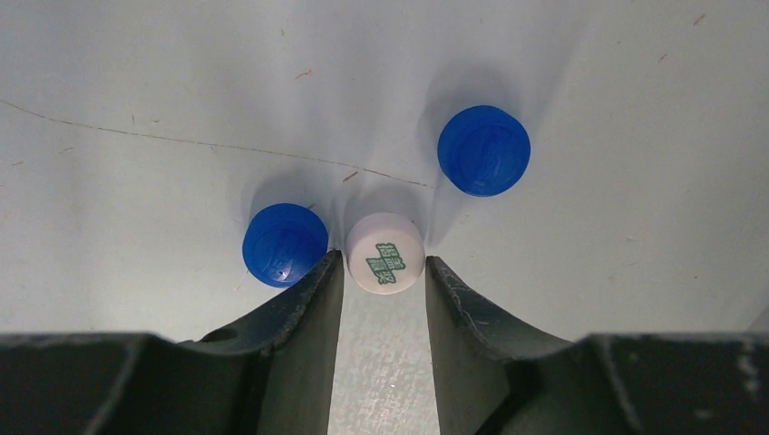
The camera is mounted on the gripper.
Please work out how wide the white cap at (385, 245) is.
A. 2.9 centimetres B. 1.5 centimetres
A.
